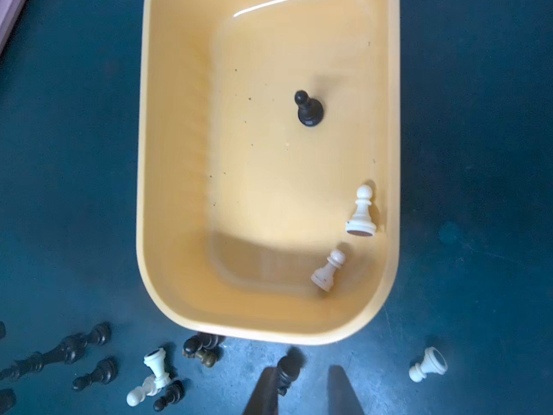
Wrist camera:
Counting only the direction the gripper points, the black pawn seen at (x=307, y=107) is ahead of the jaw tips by 158 millimetres.
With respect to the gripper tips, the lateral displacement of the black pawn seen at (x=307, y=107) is 10 millimetres right.
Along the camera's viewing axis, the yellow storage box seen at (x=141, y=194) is 188 millimetres out.
